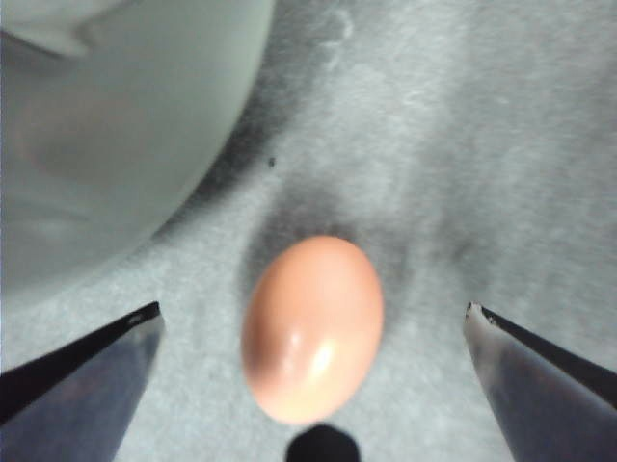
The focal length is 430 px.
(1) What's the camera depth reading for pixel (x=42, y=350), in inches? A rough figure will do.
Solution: about 7 inches
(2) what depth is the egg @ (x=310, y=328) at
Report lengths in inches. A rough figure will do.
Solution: about 5 inches
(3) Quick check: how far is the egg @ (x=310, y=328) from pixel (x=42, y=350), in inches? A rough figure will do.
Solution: about 5 inches
